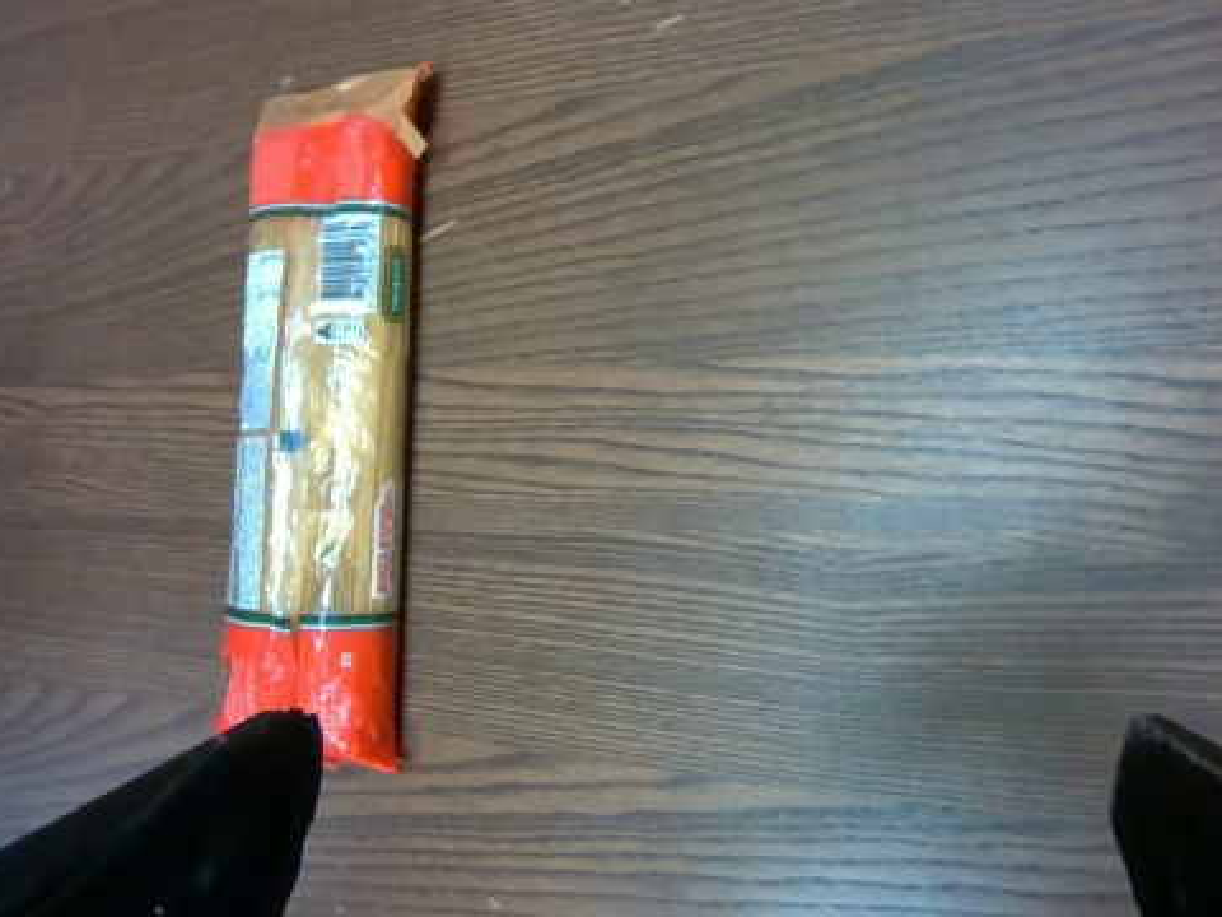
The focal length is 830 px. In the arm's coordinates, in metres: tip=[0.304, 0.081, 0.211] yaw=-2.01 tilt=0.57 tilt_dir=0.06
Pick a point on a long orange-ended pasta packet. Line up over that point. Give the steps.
Long orange-ended pasta packet: pixel (314, 589)
Spot straight below the gripper: (888, 590)
Error right in the image: about -0.239 m
Error up in the image: about -0.007 m
Image right, in the arm's axes = (cos(yaw), sin(yaw)) = (cos(-2.01), sin(-2.01)) = (-0.425, -0.905)
Image up, in the arm's axes = (-sin(yaw), cos(yaw)) = (0.905, -0.425)
Move = error right * image right + error up * image up = -0.239 * (-0.425, -0.905) + (-0.007) * (0.905, -0.425) = (0.095, 0.219) m
Target = tip + move = (0.304, 0.081) + (0.095, 0.219) = (0.399, 0.300) m
Distance to move = sqrt(0.095^2 + 0.219^2) = 0.239 m
Already lined up (within 0.02 m)? 0.239 >= 0.02, so no
